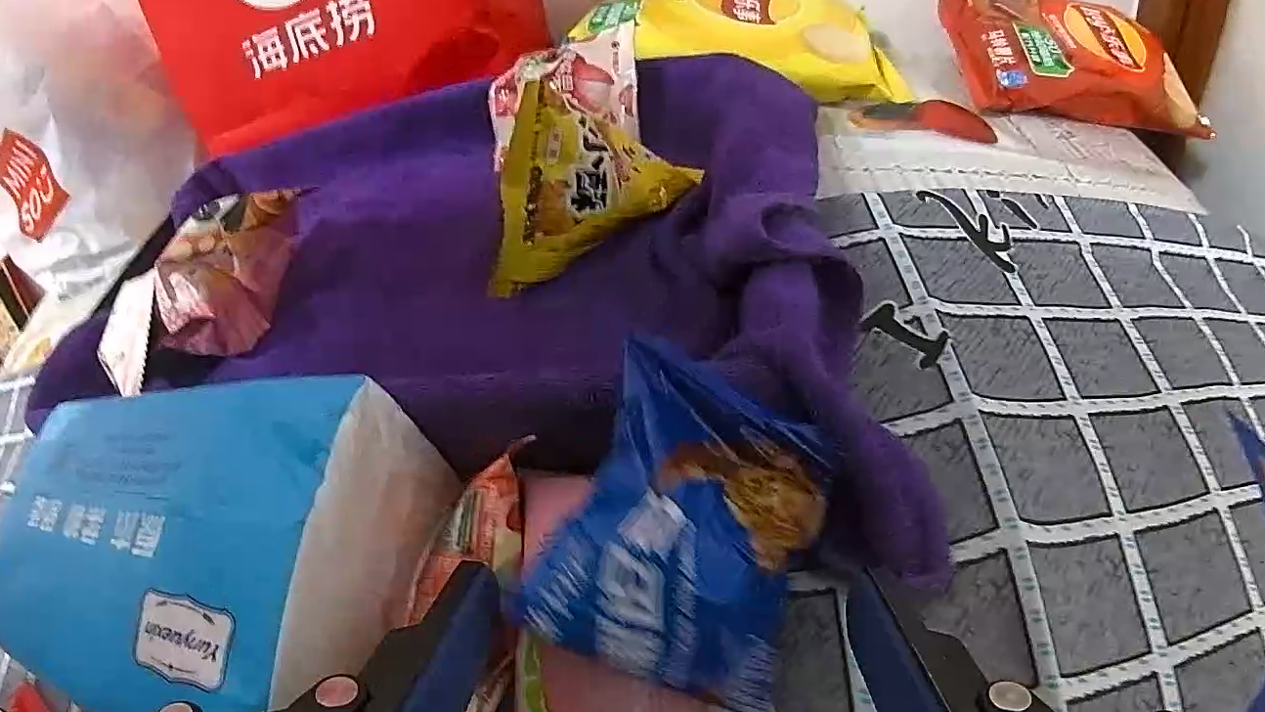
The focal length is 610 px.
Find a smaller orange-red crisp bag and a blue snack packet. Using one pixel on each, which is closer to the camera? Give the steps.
Smaller orange-red crisp bag: at (1071, 58), depth ≈ 25.7 cm
Blue snack packet: at (664, 583), depth ≈ 10.4 cm
Comparison: 10.4 < 25.7
Answer: blue snack packet
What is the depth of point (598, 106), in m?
0.241
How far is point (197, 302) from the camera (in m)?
0.166
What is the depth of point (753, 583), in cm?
10.8
